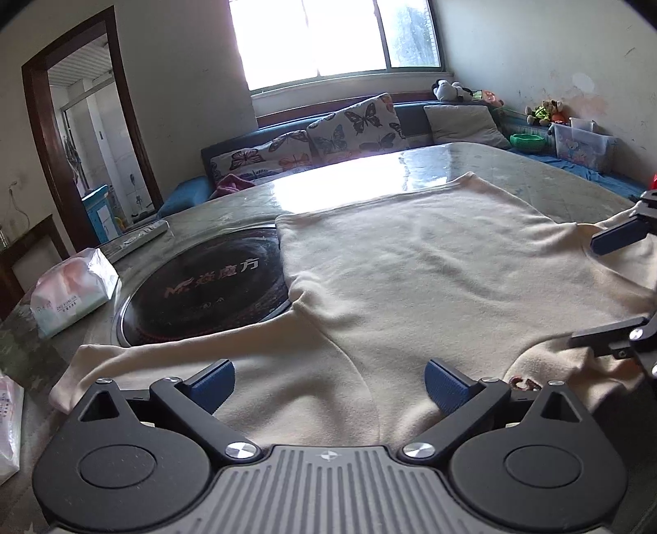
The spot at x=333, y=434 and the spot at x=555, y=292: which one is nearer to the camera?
The spot at x=333, y=434
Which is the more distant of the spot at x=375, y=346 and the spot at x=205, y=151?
The spot at x=205, y=151
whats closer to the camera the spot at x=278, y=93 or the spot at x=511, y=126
The spot at x=511, y=126
